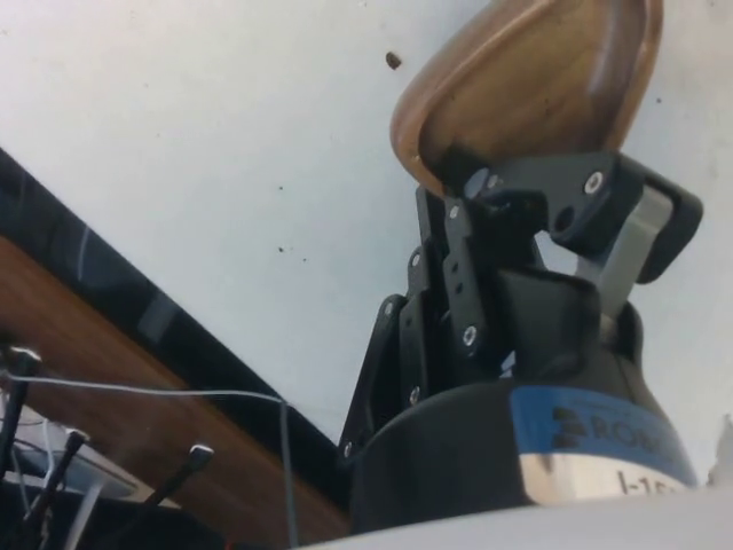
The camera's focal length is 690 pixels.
Which is further into the scene, the bean seen at (394, 59) or the spot at (340, 159)? Tell me briefly. Answer: Farther: the spot at (340, 159)
Could you check which is nearer to the camera, the spot at (192, 180) or the spot at (331, 308)? Tell me briefly. Answer: The spot at (192, 180) is closest.
I need the depth offset of the spot at (228, 376) relative to the spot at (373, 156), please. Tell me briefly. Answer: Close to 39.0 centimeters.
Find the real distance, not the image one, between the spot at (373, 156) and the bean seen at (394, 59). Tell me briefly. Answer: Roughly 6.4 centimeters in a straight line.
Give an estimate of the distance between the spot at (228, 376) and the spot at (331, 308). Tell me briefly. Answer: Roughly 29.5 centimeters in a straight line.
